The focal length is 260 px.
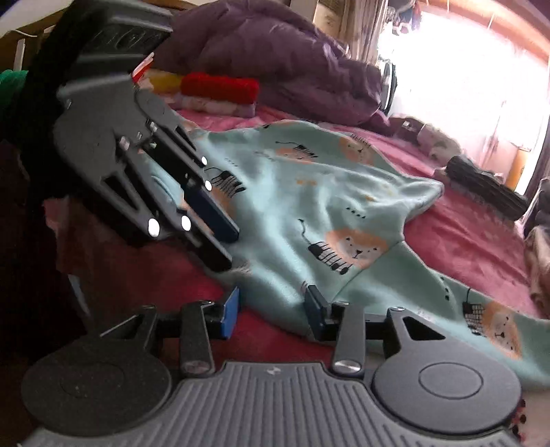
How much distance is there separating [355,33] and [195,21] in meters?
1.737

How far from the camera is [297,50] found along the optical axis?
27.83 inches

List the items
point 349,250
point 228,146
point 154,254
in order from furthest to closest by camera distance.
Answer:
point 228,146 → point 349,250 → point 154,254

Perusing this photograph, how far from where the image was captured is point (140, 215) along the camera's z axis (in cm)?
11.6

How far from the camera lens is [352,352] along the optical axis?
0.209 feet

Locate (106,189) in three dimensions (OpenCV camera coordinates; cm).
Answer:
(-7.9, -2.0, 10.2)

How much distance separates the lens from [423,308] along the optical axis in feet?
0.564

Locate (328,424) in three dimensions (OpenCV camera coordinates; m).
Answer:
(0.011, 0.036, 0.037)

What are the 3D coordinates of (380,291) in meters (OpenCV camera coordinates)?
(0.081, 0.044, 0.177)

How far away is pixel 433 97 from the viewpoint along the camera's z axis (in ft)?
8.219

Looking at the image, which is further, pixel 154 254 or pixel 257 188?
pixel 257 188

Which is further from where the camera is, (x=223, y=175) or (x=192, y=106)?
(x=192, y=106)

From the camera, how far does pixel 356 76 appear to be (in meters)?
0.772

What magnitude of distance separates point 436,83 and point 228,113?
3310mm

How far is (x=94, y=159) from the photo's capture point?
0.100 m

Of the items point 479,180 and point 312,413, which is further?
point 479,180

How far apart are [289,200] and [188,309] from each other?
198mm

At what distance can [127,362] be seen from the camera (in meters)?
0.051

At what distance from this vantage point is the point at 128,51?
0.367 ft

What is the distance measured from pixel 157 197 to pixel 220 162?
0.184 m

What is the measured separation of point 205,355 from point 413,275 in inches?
7.72

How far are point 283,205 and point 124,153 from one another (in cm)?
16.8

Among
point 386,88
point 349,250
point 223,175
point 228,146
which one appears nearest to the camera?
point 349,250
